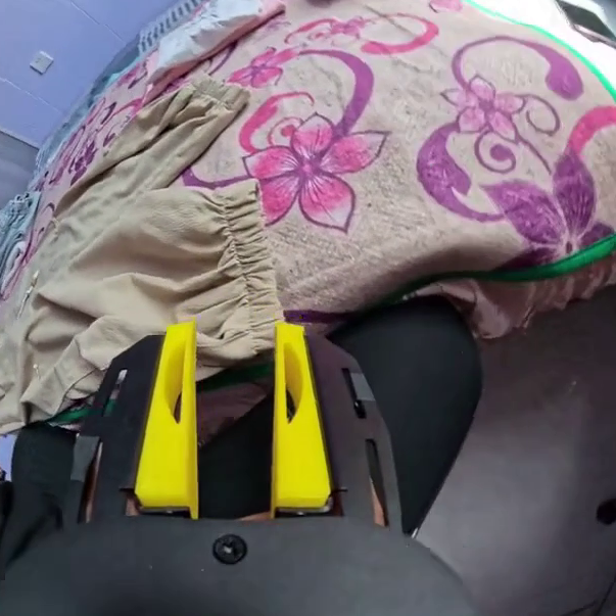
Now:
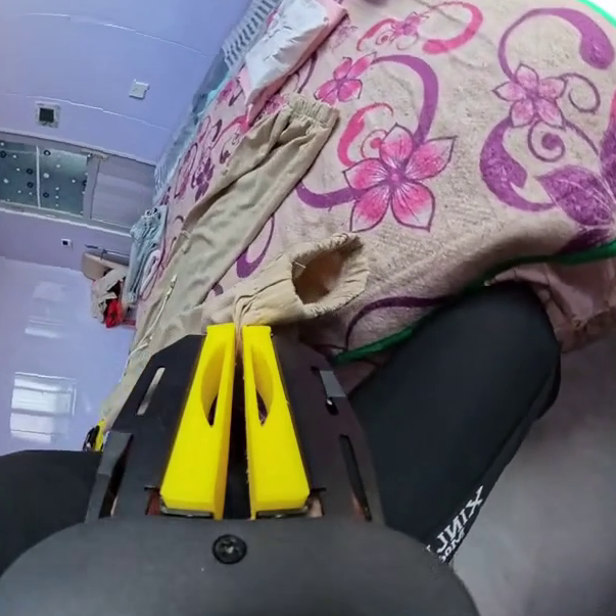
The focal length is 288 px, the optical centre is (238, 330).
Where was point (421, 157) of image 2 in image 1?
[342, 150]
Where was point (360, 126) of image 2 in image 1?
[271, 112]
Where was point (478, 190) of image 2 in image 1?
[413, 191]
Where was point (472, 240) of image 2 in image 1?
[403, 247]
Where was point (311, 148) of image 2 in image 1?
[207, 131]
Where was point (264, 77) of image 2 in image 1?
[173, 57]
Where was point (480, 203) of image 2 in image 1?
[414, 206]
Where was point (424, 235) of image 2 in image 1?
[340, 236]
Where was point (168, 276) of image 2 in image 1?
[30, 272]
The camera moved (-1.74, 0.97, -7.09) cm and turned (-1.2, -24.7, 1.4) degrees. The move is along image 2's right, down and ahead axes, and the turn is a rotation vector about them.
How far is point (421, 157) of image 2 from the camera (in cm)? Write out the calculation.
In image 1: (342, 150)
Lens distortion: too large to triangulate
Depth ~ 22.0 cm
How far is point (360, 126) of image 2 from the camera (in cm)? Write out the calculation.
In image 1: (271, 112)
Lens distortion: too large to triangulate
Depth ~ 29.2 cm
